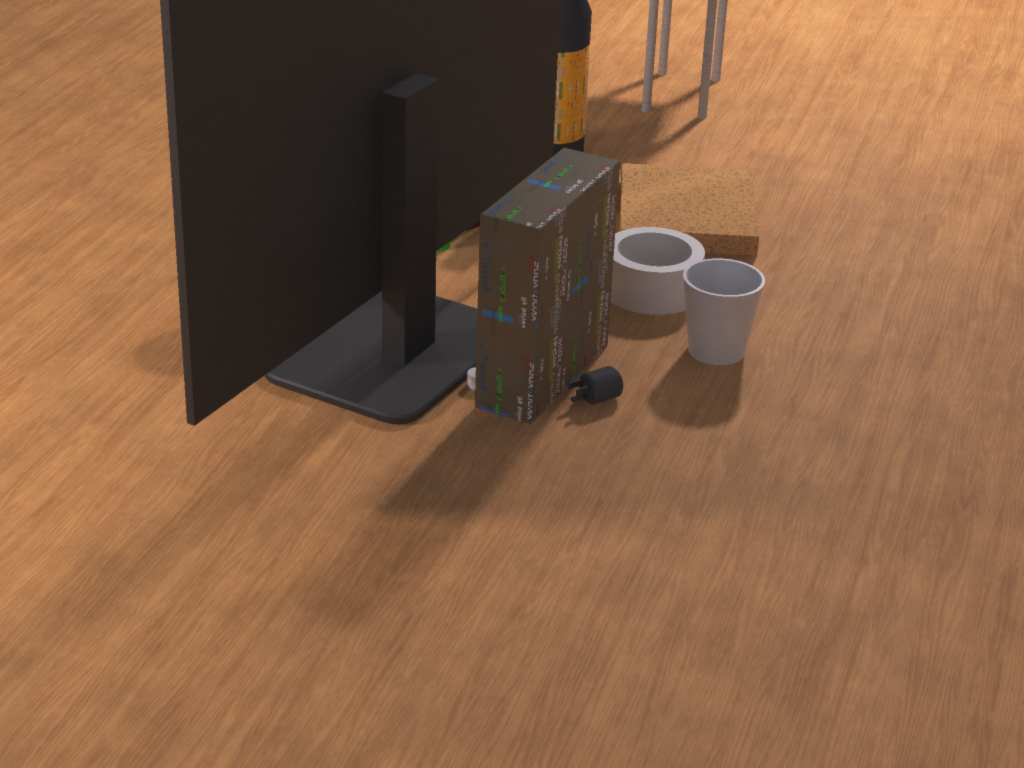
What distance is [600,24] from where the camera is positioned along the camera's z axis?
8.628 feet

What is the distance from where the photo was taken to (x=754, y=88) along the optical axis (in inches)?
96.33

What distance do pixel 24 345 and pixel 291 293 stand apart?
34.0 cm

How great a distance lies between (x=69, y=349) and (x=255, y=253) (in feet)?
1.114

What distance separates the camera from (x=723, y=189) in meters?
2.123

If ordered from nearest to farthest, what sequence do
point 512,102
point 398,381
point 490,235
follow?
1. point 490,235
2. point 398,381
3. point 512,102

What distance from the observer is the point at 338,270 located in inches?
66.48

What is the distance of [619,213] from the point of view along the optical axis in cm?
211.6

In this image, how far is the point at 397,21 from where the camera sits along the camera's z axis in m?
1.657

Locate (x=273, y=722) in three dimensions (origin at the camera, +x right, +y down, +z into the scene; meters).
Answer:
(-0.172, 0.244, 1.372)

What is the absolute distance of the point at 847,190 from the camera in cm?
218.8

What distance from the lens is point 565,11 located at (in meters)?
2.099

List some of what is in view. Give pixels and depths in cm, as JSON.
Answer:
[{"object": "monitor", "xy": [342, 185], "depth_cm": 165.4}]

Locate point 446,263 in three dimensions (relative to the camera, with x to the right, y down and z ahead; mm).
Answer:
(-69, -127, 1998)

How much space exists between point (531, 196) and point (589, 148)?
597 mm

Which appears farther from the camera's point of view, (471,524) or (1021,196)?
(1021,196)

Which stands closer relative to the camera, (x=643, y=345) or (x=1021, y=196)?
(x=643, y=345)

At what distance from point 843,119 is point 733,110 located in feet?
0.449
